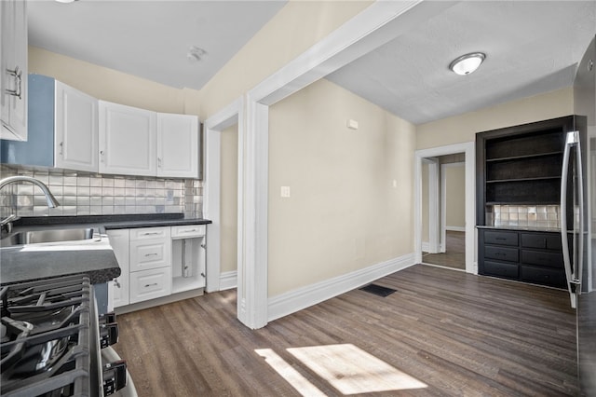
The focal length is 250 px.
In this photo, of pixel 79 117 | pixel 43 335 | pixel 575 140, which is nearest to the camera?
pixel 43 335

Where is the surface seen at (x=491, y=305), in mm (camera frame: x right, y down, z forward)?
(2118, 1169, 2760)

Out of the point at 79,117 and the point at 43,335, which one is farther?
the point at 79,117

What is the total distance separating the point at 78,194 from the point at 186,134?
1306mm

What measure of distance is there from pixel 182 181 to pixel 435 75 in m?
3.42

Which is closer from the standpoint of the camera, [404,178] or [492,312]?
[492,312]

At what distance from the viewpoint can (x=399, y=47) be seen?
2.46 metres

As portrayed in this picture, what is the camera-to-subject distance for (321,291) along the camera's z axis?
9.48 ft

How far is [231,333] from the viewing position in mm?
2178

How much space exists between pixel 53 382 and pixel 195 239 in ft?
10.3

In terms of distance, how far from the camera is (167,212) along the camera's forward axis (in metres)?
3.26

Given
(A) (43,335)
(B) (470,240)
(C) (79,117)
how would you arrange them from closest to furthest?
(A) (43,335) < (C) (79,117) < (B) (470,240)

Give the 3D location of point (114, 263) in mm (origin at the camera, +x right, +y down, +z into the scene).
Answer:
(-704, 248, 963)

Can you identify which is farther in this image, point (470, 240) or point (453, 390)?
point (470, 240)

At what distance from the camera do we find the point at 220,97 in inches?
117

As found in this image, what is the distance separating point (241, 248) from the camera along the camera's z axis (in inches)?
96.3

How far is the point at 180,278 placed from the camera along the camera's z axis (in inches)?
126

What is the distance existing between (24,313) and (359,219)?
3.28m

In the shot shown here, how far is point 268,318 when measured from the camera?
7.84 feet

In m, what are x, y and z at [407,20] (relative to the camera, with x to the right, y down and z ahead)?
(0.58, -0.94, 1.33)

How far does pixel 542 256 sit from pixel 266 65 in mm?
4175

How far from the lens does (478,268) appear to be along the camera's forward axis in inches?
153

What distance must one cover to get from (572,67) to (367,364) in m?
3.81
